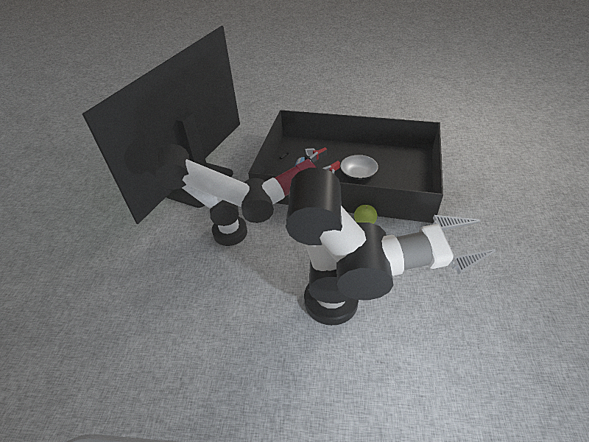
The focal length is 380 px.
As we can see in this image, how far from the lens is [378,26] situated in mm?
2407

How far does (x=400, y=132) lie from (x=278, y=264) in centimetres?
72.1

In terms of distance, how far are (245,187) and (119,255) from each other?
0.49 metres

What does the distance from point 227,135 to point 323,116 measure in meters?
0.38

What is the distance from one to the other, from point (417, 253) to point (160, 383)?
2.133 feet

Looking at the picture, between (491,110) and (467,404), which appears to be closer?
(467,404)

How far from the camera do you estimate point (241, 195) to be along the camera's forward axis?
3.231 ft

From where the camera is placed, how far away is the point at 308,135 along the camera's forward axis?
1553mm

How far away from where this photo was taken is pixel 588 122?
1.55m

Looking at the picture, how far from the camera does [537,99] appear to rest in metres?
1.69

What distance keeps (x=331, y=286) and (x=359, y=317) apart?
172 mm

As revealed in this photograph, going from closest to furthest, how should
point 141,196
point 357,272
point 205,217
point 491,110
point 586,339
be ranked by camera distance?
point 357,272
point 586,339
point 141,196
point 205,217
point 491,110

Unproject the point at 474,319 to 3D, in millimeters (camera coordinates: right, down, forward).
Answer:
(453, 247, 967)

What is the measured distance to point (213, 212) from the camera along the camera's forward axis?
108.1cm

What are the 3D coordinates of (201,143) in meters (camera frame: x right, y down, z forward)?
(-0.323, -0.269, 1.330)

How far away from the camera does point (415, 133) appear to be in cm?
143.8

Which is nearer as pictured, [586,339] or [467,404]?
[467,404]

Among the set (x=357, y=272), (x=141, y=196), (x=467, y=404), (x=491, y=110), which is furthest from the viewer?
(x=491, y=110)

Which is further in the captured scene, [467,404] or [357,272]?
[467,404]

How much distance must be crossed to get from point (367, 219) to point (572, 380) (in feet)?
2.03

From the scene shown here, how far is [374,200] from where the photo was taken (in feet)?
3.92

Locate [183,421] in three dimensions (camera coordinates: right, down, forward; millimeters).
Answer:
(-240, 433, 832)

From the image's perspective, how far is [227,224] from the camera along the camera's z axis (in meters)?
1.12
